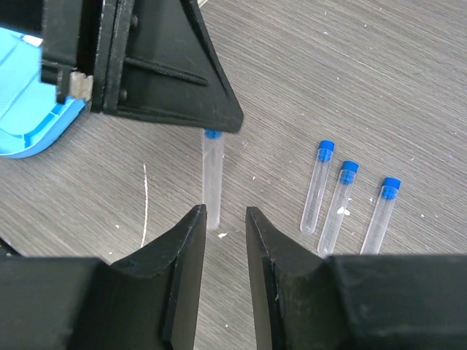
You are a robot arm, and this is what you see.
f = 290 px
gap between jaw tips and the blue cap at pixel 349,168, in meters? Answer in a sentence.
The distance separating the blue cap at pixel 349,168 from the fingertips is 0.15 meters.
